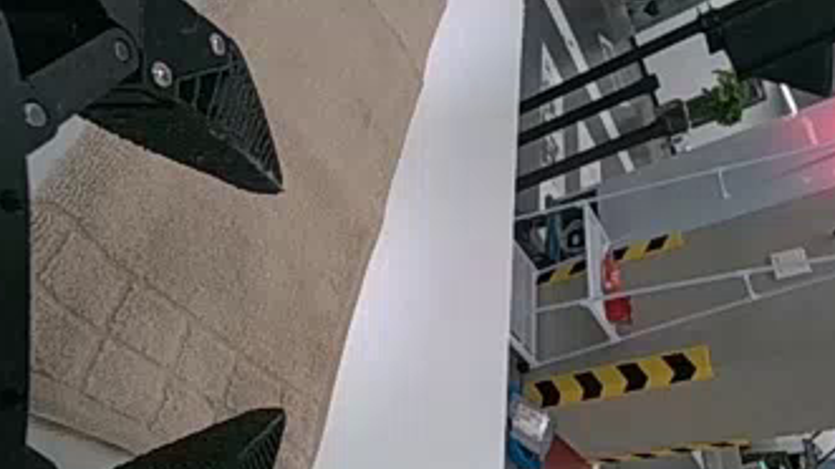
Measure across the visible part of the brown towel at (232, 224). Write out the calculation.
Actual size ≈ 17.7 cm
Edges: (51, 176), (365, 260)
Size in the image = √((365 - 51)² + (260 - 176)²) = 325 px
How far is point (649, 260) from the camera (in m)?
2.477
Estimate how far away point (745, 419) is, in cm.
240.8
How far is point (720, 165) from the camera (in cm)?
258.1
